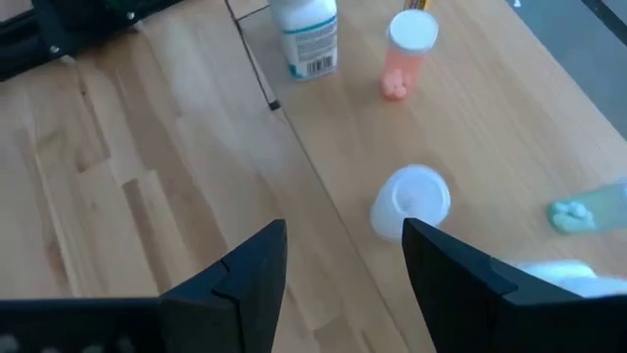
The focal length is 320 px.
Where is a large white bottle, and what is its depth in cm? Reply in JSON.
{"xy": [306, 18], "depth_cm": 18.1}
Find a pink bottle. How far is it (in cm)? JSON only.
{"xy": [412, 29], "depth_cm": 17.4}
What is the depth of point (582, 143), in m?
0.213
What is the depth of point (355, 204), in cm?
21.0
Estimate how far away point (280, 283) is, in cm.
9.1
